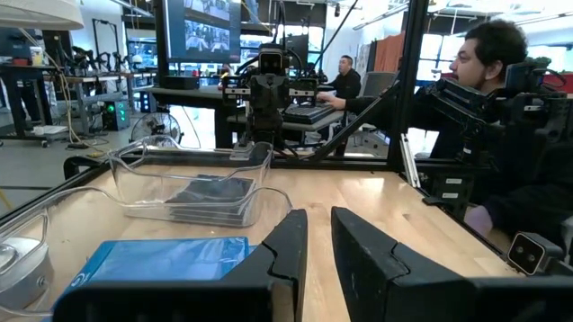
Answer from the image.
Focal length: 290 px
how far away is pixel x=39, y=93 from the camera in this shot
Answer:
130.0 inches
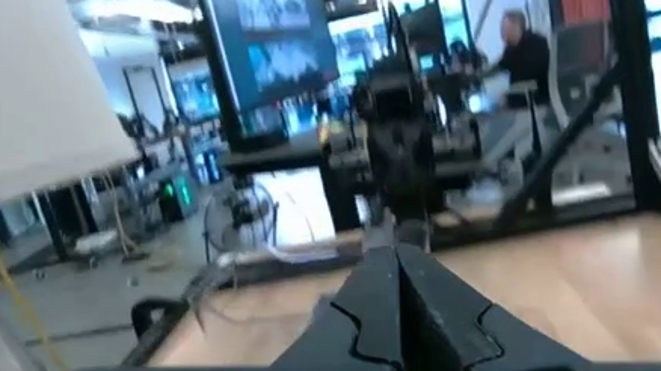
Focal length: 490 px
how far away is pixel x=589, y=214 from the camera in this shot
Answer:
27.7 inches
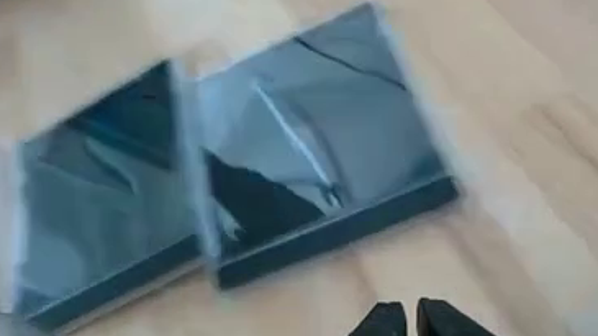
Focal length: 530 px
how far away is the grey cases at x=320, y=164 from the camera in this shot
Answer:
10.7 inches
